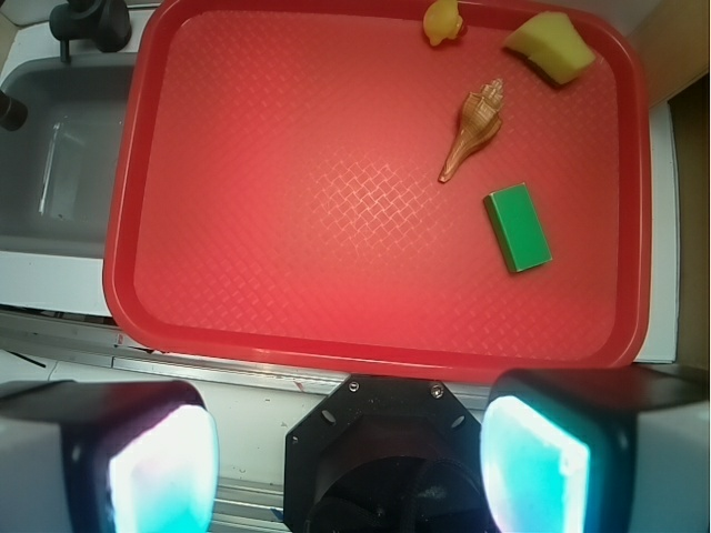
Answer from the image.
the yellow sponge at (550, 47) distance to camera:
26.4 cm
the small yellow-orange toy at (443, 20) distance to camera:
27.0 cm
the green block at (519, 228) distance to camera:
26.6 cm
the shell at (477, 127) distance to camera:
26.3 cm
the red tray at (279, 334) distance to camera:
27.9 cm
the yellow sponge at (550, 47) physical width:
4.1 cm
